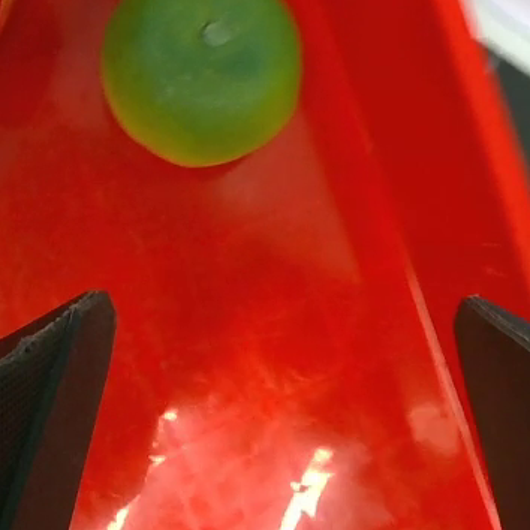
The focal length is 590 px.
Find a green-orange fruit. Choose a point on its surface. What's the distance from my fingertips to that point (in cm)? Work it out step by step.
Where the fingertips would meet: at (284, 308), depth ≈ 14.9 cm
Green-orange fruit: at (201, 68), depth ≈ 19.7 cm
Forward = object depth - fingertip depth = 19.7 - 14.9 = 4.8 cm
Right of the fingertips ≈ -2.9 cm
Down from the fingertips ≈ -7.5 cm
Distance = sqrt(forward^2 + right^2 + down^2) = sqrt(4.8^2 + (-2.9)^2 + (-7.5)^2) = 9.4 cm
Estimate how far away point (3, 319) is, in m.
0.23
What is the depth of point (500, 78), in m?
0.30
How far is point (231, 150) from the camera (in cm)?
21.7
